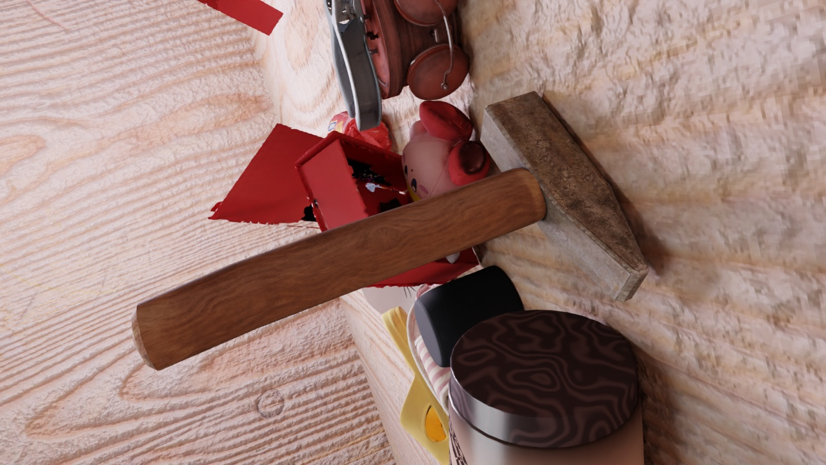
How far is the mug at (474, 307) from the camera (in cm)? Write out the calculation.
Edge pixels: (423, 339), (508, 275)
Physical size ≈ 11.5 cm
Size in the image = √((508 - 423)² + (339 - 275)²) = 106 px
Focal length ≈ 590 px
Distance from the camera = focal length × physical size / size in the image = 590 × 11.5 / 106 = 64.0 cm
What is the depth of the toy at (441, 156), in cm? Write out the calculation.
Edge pixels: (424, 100), (424, 199)
Physical size ≈ 9.8 cm
Size in the image = 199 - 100 = 99 px
Distance from the camera = focal length × physical size / size in the image = 590 × 9.8 / 99 = 58.4 cm
